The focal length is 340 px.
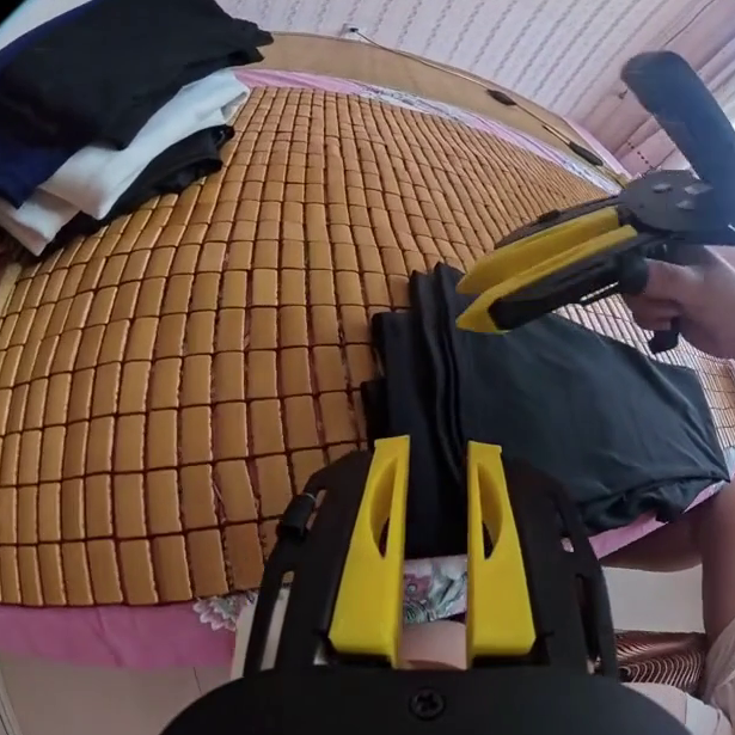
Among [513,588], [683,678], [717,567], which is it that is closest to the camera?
[513,588]

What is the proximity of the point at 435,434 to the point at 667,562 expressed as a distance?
738mm

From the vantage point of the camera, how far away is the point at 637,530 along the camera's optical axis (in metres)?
0.299

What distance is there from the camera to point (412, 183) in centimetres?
51.2

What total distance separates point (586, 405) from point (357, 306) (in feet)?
0.894

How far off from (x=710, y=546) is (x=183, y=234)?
964mm

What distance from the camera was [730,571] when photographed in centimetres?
26.1

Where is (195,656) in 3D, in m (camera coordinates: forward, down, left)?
(0.182, 0.206, 0.149)

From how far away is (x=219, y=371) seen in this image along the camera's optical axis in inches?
10.54

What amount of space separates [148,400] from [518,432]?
316mm

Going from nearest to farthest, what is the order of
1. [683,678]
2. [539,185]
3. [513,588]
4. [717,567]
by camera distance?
1. [513,588]
2. [683,678]
3. [717,567]
4. [539,185]

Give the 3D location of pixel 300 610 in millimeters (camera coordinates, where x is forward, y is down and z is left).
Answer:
(60, 50, 17)

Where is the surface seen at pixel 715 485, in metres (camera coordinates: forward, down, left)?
(0.387, 0.195, -0.664)

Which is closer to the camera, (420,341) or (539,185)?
(420,341)

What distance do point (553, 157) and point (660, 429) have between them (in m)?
1.021

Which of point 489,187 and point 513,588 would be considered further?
point 489,187

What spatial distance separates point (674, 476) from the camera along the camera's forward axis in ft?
0.982

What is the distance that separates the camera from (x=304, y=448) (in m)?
0.249

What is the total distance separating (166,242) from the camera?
0.332 metres

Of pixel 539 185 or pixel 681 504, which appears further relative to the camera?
pixel 539 185

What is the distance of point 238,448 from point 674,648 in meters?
0.622

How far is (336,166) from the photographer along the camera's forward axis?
0.482 meters

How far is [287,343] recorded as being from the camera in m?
0.294
